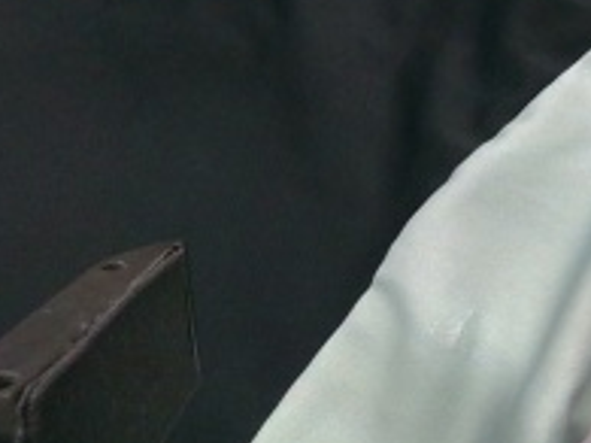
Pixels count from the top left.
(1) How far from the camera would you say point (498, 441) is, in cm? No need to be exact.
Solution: About 11 cm.
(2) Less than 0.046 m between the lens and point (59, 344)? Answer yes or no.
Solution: No.
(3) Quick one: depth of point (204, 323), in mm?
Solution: About 151 mm.
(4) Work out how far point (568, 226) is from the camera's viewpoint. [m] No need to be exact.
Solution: About 0.12 m.
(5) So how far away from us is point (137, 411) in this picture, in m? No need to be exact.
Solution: About 0.08 m.
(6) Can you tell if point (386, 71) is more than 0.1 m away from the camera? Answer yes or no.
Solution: Yes.
